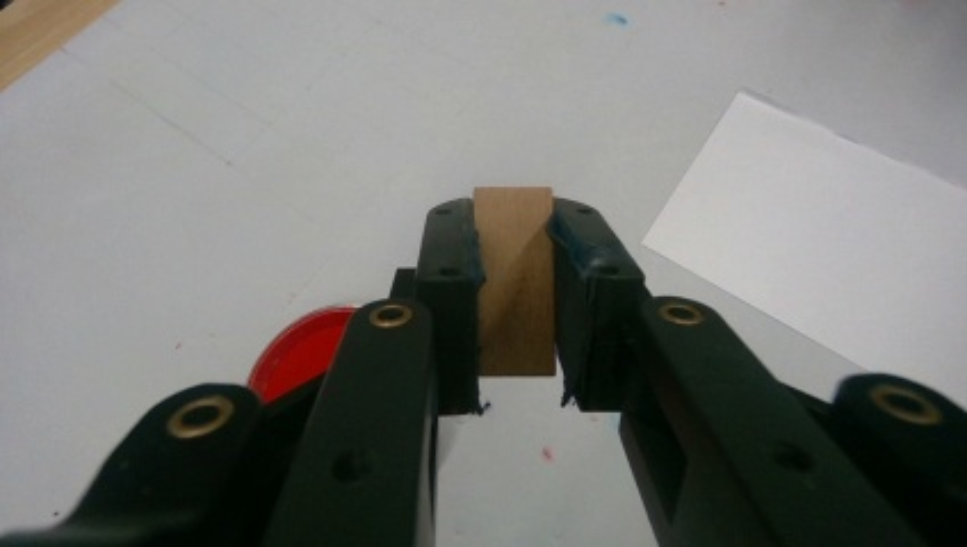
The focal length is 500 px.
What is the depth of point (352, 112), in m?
0.267
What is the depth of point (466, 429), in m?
0.201
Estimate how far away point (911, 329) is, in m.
0.204
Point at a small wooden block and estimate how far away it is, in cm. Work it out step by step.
Position in the image: (516, 279)
Endpoints: (513, 187), (515, 374)
Span in pixels = √((515 − 513)² + (374 − 187)²) = 187 px
Actual span ≈ 3.9 cm
Depth = focal length × actual span / span in pixels = 500 × 3.9 / 187 = 10.4 cm
